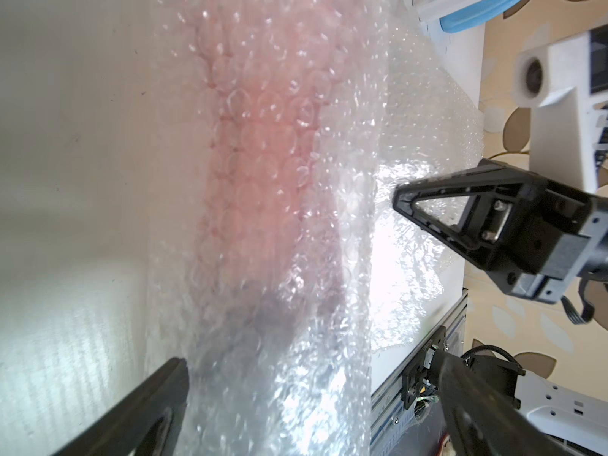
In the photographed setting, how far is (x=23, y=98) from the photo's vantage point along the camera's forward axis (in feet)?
0.36

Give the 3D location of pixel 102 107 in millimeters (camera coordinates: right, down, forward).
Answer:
(-98, -55, 127)

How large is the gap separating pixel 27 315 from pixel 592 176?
1.072 ft

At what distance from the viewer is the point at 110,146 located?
131 millimetres

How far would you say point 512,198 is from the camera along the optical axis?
0.581 ft

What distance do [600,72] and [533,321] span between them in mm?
669

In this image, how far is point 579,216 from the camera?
149mm

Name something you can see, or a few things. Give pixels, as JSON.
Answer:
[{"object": "wrapped vase", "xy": [258, 157]}]

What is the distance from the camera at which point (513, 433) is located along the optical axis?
2.36 inches

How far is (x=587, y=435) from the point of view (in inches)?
12.27

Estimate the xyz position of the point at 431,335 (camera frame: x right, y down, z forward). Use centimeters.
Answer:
(26.1, 20.5, 51.2)

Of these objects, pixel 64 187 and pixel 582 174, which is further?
pixel 582 174

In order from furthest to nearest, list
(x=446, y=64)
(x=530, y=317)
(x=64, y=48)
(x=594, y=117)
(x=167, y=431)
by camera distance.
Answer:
1. (x=530, y=317)
2. (x=446, y=64)
3. (x=594, y=117)
4. (x=64, y=48)
5. (x=167, y=431)

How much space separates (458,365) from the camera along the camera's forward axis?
85mm

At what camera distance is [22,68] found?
0.358ft

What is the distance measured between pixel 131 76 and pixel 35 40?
33mm

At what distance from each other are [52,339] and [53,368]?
0.53 inches

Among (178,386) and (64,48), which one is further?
(64,48)
